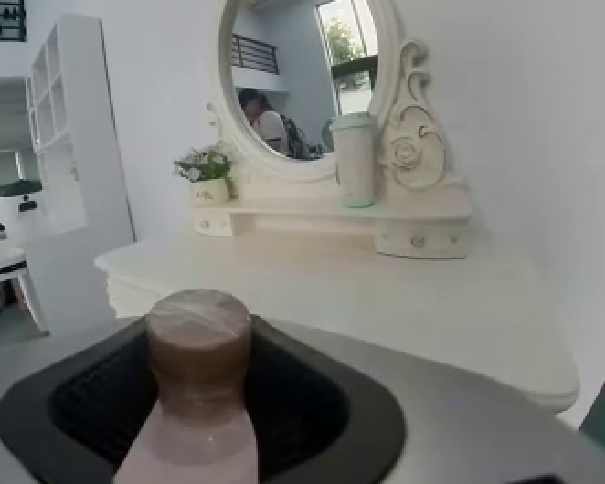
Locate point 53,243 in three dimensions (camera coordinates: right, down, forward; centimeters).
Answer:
(-111.1, 6.0, 93.3)

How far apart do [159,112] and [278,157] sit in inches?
23.05

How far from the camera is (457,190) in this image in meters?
0.58

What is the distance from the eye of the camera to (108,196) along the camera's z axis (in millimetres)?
1148

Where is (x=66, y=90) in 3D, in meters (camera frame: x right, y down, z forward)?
(-1.083, -0.710, 0.850)

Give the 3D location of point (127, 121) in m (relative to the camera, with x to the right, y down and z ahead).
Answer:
(-0.812, -0.569, 1.040)

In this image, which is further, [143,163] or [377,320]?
[143,163]

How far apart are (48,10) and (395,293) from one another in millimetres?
3126

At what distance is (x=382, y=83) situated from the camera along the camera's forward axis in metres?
0.55

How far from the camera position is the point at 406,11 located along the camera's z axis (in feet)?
1.58

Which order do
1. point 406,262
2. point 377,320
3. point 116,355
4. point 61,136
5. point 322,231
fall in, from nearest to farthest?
point 116,355 → point 377,320 → point 406,262 → point 322,231 → point 61,136

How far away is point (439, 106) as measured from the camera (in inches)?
21.35

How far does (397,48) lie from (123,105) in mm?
1203

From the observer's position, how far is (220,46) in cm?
67.1

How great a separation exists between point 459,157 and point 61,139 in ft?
5.58

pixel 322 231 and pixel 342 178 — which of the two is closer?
pixel 342 178

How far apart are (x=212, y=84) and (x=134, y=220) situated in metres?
0.91

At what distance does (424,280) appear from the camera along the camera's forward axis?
1.598 feet

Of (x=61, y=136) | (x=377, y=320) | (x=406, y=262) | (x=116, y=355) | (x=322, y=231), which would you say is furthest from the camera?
(x=61, y=136)

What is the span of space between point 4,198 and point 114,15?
6.194 feet

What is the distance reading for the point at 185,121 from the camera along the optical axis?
33.99 inches

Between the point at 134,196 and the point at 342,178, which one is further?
the point at 134,196

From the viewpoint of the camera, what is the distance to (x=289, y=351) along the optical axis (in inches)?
3.12
